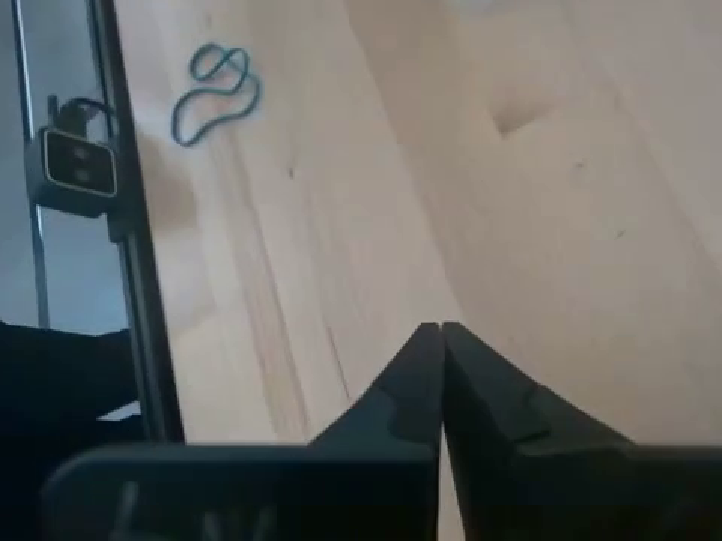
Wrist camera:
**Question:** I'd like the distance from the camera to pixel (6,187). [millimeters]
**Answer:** Depth: 2324mm.

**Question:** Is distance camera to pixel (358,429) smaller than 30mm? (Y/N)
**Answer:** N.

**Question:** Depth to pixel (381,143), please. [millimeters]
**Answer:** 245mm.

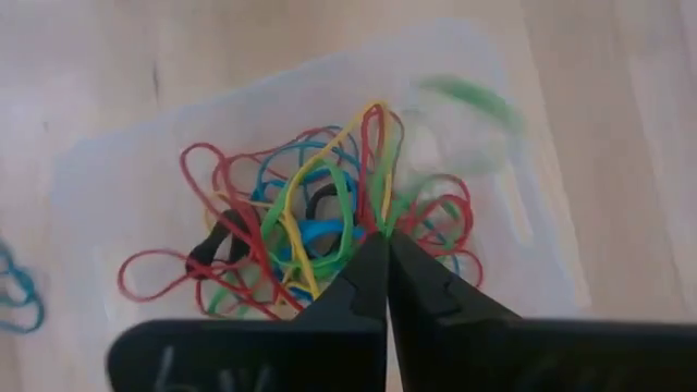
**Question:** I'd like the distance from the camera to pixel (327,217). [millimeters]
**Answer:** Depth: 199mm.

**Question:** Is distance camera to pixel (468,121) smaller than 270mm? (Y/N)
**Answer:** Y.

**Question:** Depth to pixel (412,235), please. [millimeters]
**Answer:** 207mm.

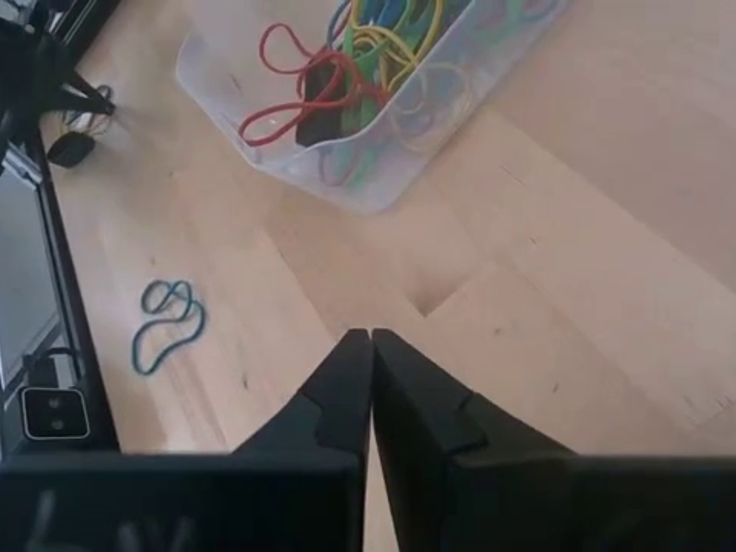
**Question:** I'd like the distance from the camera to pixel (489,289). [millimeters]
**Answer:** Depth: 233mm.

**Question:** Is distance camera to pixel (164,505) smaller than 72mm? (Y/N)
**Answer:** Y.

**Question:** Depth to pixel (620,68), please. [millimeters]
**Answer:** 230mm.

